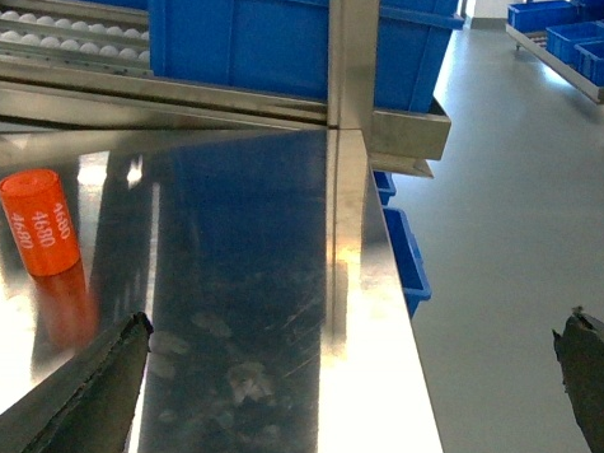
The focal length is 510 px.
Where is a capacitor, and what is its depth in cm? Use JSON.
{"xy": [41, 222], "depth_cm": 42.1}
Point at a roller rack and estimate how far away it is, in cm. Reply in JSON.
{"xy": [43, 29], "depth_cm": 102.9}
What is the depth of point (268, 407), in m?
0.331
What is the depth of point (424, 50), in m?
0.770
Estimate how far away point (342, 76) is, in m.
0.706
